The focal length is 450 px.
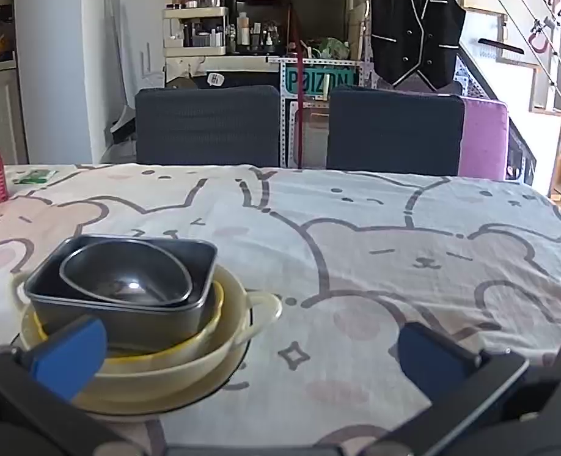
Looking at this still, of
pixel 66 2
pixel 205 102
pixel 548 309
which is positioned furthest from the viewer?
pixel 66 2

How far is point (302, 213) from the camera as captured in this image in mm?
663

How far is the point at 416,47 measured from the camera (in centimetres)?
198.6

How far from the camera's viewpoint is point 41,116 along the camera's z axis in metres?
2.24

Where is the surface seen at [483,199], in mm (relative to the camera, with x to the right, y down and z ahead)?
(350, -47, 729)

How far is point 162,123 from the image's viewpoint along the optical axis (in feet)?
3.78

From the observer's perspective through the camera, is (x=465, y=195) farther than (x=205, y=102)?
No

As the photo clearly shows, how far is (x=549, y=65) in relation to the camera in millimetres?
2055

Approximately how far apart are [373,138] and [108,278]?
1013mm

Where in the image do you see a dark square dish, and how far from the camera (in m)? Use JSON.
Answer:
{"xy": [123, 315], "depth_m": 0.280}

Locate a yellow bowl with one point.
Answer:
(217, 301)

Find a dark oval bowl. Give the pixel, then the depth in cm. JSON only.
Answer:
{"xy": [126, 275], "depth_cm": 36.0}

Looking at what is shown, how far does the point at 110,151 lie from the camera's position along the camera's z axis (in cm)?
251.1

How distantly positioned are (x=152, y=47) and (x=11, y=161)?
3.655 feet

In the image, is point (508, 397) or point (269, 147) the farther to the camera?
point (269, 147)

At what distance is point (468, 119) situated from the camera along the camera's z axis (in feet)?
6.51

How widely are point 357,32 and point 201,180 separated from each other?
5.803ft

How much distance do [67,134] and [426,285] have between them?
2310 millimetres

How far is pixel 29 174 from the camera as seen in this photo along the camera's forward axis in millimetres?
798

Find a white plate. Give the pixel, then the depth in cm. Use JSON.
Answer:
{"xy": [203, 386], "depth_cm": 29.4}

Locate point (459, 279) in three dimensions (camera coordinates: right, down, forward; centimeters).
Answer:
(20.9, 6.0, 49.8)
